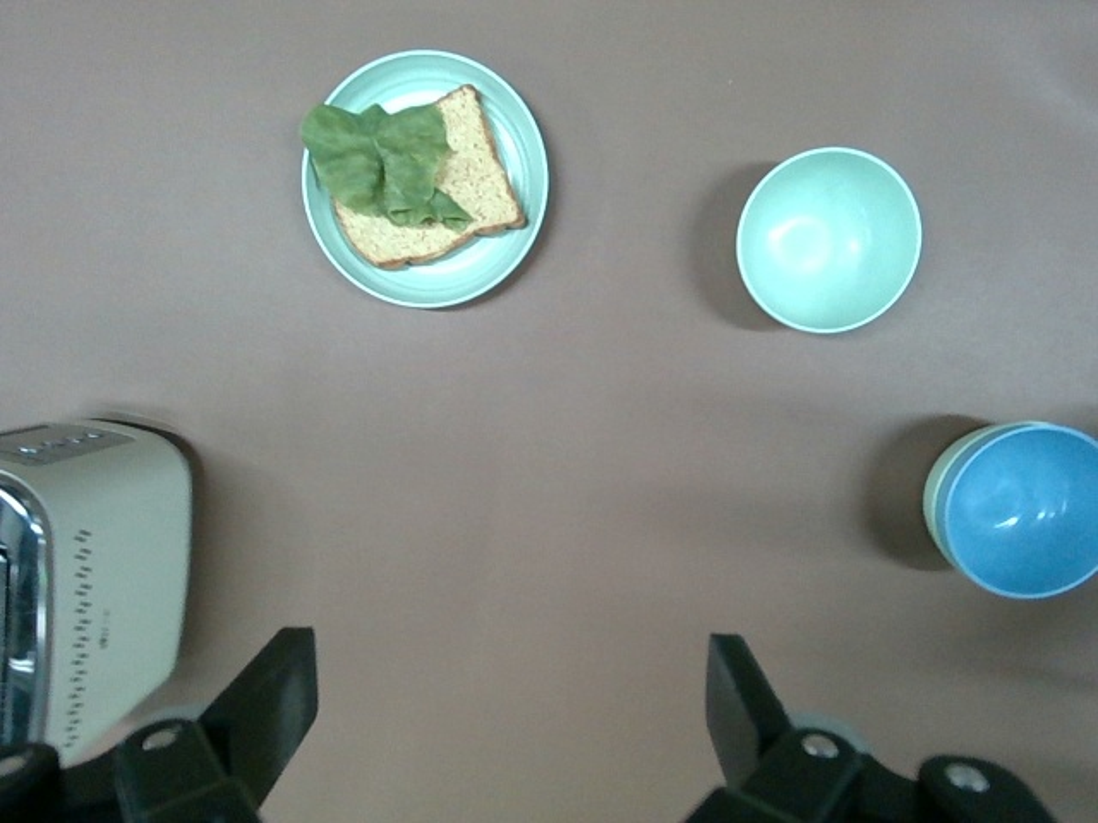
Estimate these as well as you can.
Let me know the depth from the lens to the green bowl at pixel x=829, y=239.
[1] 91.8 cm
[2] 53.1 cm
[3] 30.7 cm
2
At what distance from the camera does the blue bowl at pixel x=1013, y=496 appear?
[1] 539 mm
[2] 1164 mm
1
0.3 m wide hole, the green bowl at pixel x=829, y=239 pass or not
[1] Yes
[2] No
1
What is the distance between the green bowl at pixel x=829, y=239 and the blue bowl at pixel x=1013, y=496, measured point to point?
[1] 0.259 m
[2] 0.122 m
1
